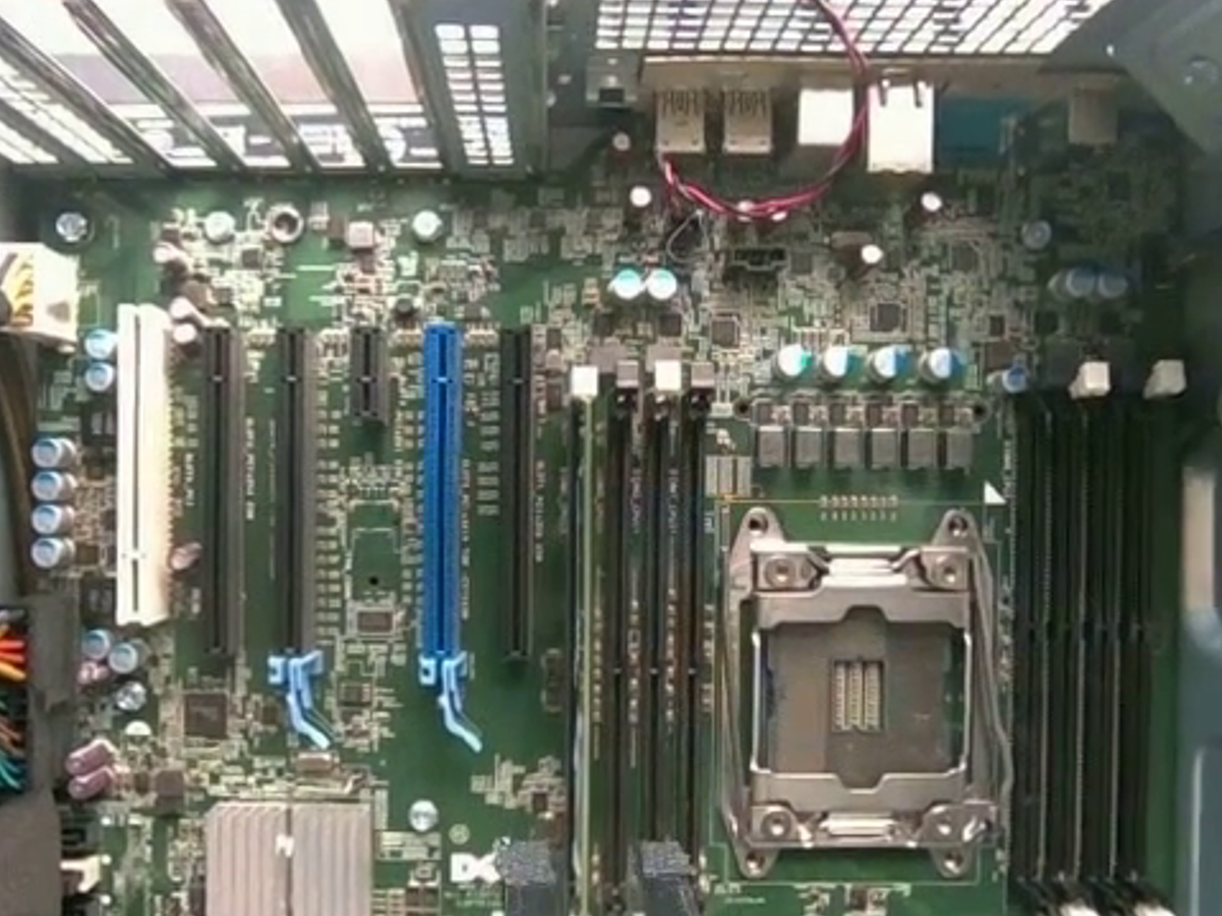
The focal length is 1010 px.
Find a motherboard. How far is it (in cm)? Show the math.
Pixel: (582, 514)
Edge pixels: (62, 584), (1162, 584)
Apparent span = 1162 - 62 = 1100 px
Real span ≈ 30.8 cm
Depth = focal length × real span / apparent span = 1010 × 30.8 / 1100 = 28.3 cm
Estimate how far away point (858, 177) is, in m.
0.265
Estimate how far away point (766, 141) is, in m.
0.265
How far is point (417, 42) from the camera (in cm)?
19.2
